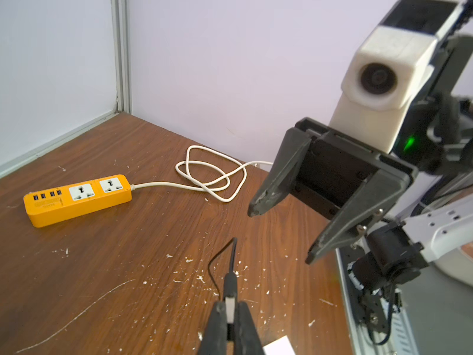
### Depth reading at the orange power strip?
About 334 mm

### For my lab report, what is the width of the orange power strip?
About 56 mm

